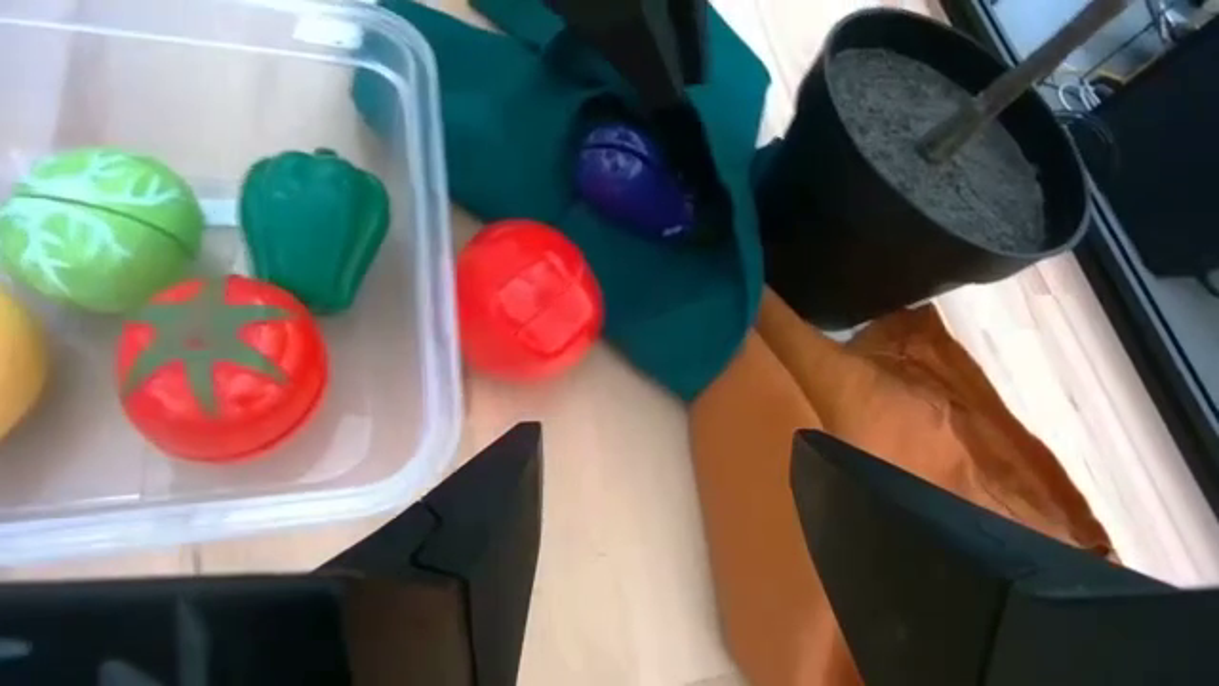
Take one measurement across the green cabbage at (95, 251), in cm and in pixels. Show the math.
True span ≈ 4.8 cm
Edges: (83, 307), (117, 151)
Apparent span = √((117 − 83)² + (307 − 151)²) = 160 px
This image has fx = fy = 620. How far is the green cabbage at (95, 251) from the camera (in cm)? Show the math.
Depth = focal length × true span / apparent span = 620 × 4.8 / 160 = 18.6 cm
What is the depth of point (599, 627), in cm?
21.6
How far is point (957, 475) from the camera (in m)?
0.264
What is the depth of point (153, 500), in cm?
19.1
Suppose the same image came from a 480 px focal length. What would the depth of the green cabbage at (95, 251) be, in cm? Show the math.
Depth = focal length × true span / apparent span = 480 × 4.8 / 160 = 14.4 cm
